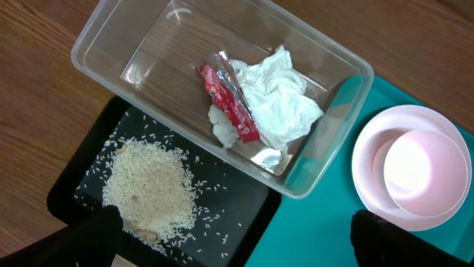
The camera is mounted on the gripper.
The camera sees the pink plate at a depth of 37 cm.
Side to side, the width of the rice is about 14 cm.
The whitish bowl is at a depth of 37 cm.
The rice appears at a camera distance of 35 cm.
